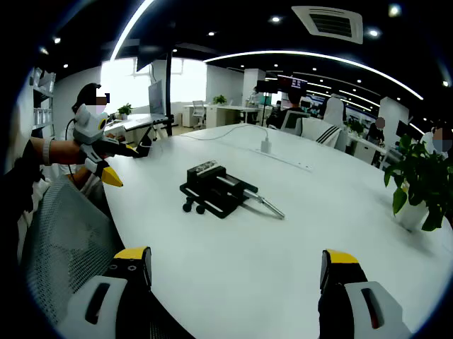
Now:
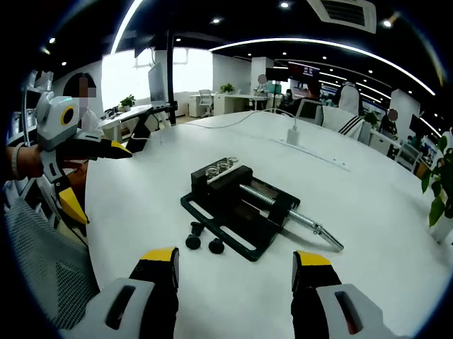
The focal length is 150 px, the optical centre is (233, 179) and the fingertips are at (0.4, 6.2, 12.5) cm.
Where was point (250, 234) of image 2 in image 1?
[221, 204]
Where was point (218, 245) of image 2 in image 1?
[201, 209]
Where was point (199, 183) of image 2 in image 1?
[192, 176]
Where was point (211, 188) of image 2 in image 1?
[199, 177]
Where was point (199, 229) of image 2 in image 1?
[191, 201]
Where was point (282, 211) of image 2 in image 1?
[239, 189]
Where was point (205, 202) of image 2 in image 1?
[195, 187]
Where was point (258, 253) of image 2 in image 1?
[225, 214]
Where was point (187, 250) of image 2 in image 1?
[183, 212]
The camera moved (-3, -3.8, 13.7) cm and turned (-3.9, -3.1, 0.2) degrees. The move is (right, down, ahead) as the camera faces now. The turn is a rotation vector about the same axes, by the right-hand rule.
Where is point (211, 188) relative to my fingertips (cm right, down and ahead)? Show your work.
In image 1: (199, 177)
Lens distortion: small
Without the rotation = (199, 177) rotated by (3.9, 3.1, -0.2) degrees = (207, 167)
Disparity in y = 167 - 188 = -21 px
Pixels from centre = 167 - 179 = -12 px
Depth = (focal length * move down - pixels from centre * move ahead) / disparity = (150 * (-3.8) - (-12) * 13.7) / (-21) = (-570 - (-164.4)) / (-21) = -405.6 / (-21) = 19.3 cm
Right of the camera = (x - centre x) * depth / focal length = (211 - 233) * 19.3 / 150 = -2.8 cm
Down from the camera = (y - centre y) * depth / focal length = (188 - 179) * 19.3 / 150 = 1.2 cm
From the fingertips = (right, down, depth) - fingertips = (-2.8, 1.2, 19.3) - (0.4, 6.2, 12.5) = (-3.2, -5.0, 6.8) cm
Would closing now pinch that exact spot? no
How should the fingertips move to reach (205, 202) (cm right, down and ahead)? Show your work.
In image 1: (195, 187)
Lens distortion: small
Without the rotation = (195, 187) rotated by (3.9, 3.1, -0.2) degrees = (204, 177)
Disparity in y = 177 - 202 = -25 px
Pixels from centre = 177 - 179 = -2 px
Depth = (focal length * move down - pixels from centre * move ahead) / disparity = (150 * (-3.8) - (-2) * 13.7) / (-25) = (-570 - (-27.4)) / (-25) = -542.6 / (-25) = 21.7 cm
Right of the camera = (x - centre x) * depth / focal length = (205 - 233) * 21.7 / 150 = -4.1 cm
Down from the camera = (y - centre y) * depth / focal length = (202 - 179) * 21.7 / 150 = 3.3 cm
From the fingertips = (right, down, depth) - fingertips = (-4.1, 3.3, 21.7) - (0.4, 6.2, 12.5) = (-4.5, -2.9, 9.2) cm
Would closing now pinch that exact spot? no
